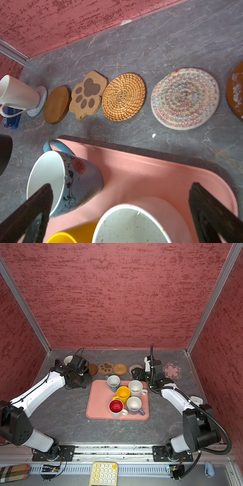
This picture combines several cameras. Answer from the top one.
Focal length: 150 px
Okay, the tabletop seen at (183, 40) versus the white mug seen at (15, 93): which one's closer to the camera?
tabletop
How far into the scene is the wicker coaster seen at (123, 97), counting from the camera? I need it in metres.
0.31
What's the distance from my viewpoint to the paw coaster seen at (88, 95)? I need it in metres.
0.37
